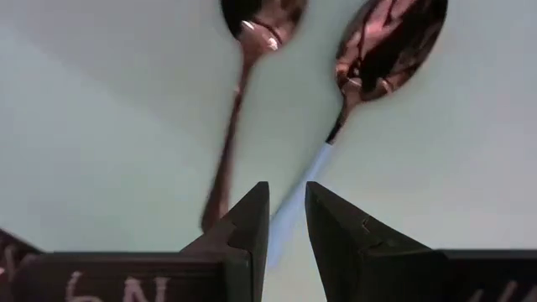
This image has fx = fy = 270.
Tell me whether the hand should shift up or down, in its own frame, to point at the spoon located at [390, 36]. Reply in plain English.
Shift up.
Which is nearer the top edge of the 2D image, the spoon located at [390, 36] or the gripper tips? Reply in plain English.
The spoon located at [390, 36] is nearer the top of the 2D image than the gripper tips.
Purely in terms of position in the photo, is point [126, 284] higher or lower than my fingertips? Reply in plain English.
Point [126, 284] is lower in the photo.
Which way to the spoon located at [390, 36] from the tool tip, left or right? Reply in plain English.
I'd say right.
